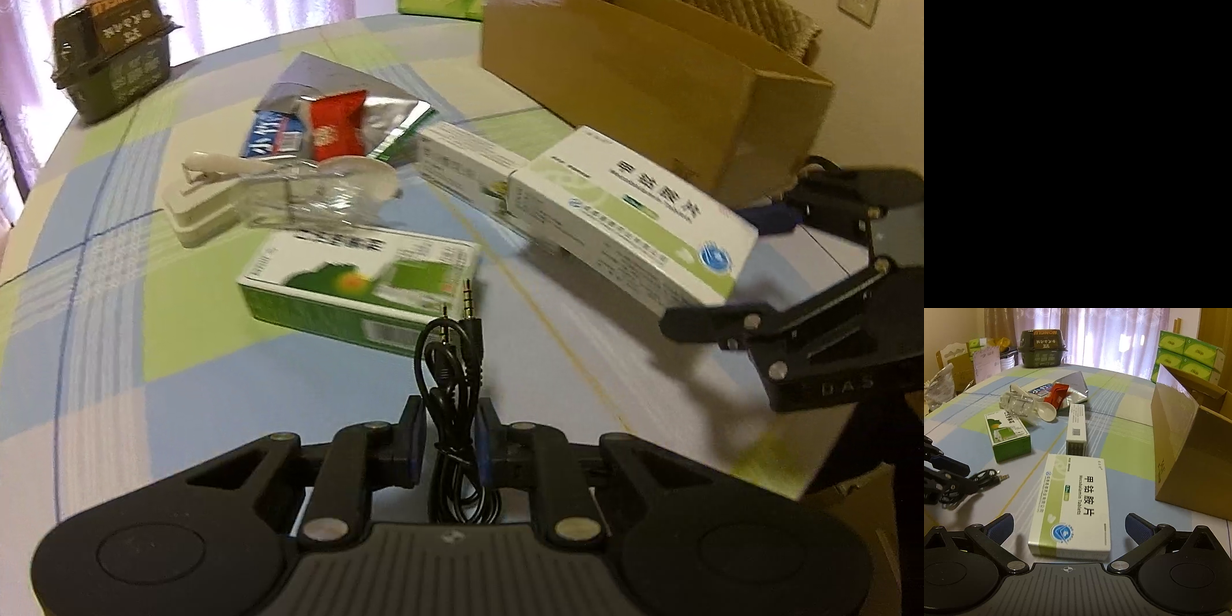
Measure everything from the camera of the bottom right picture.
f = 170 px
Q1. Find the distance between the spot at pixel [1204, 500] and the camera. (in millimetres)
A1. 181 mm.

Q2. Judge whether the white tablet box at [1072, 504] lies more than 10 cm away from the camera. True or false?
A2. True.

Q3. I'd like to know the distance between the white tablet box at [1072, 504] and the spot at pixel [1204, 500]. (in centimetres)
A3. 16.8 cm.

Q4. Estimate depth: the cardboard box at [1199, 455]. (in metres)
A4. 0.153 m.

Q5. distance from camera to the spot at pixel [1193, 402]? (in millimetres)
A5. 138 mm.

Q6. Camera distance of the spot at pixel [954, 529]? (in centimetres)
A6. 15.4 cm.

